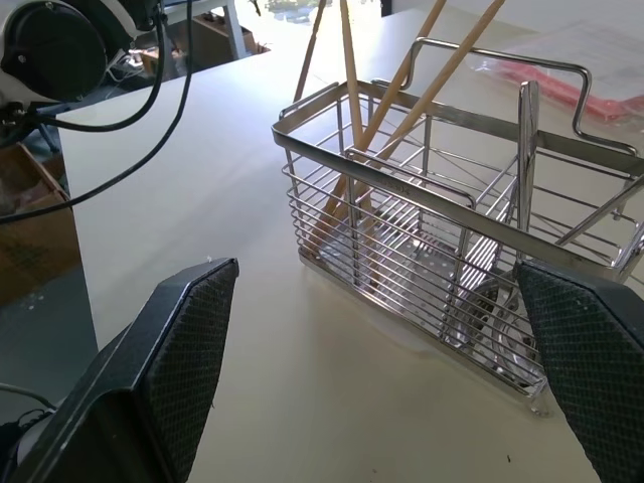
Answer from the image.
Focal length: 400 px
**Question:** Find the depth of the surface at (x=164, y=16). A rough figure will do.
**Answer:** Approx. 31 cm

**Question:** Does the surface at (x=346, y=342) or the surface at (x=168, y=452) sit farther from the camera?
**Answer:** The surface at (x=346, y=342)

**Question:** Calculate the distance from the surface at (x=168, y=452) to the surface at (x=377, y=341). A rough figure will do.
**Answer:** Approx. 25 cm

